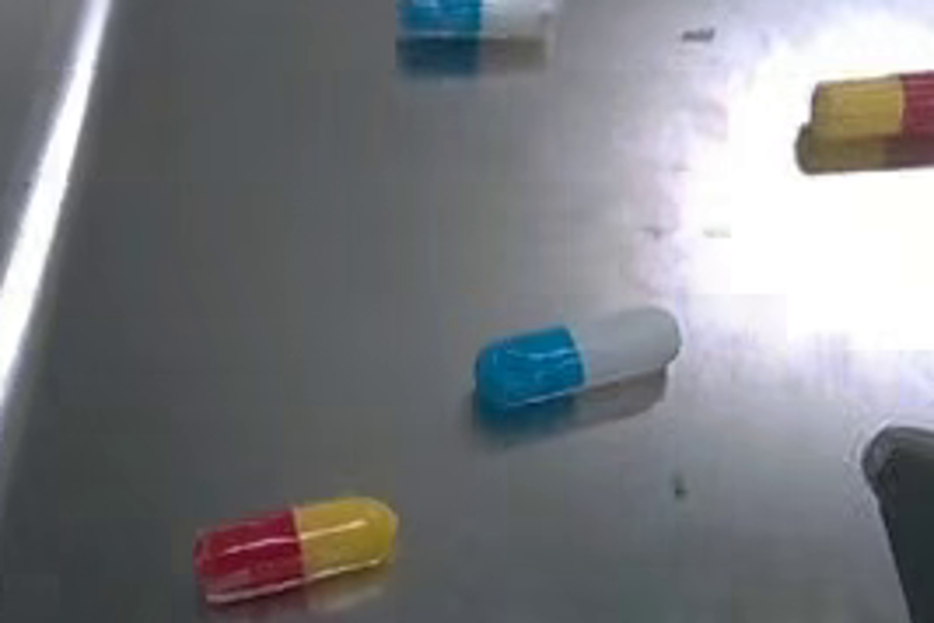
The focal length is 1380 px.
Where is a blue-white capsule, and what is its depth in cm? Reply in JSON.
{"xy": [575, 358], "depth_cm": 14.9}
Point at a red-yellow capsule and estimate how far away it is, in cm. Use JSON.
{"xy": [932, 103], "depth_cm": 16.7}
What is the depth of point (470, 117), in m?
0.176
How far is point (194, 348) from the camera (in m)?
0.157
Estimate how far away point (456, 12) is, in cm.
18.2
